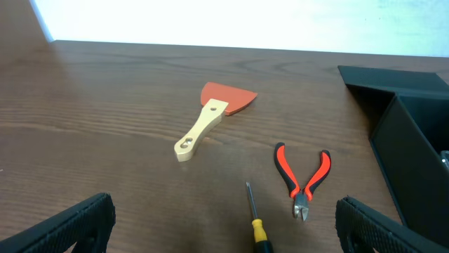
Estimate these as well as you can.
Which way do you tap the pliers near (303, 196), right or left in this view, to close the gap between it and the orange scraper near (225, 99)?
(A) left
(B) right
A
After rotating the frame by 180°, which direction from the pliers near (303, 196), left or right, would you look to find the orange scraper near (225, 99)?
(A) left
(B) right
B
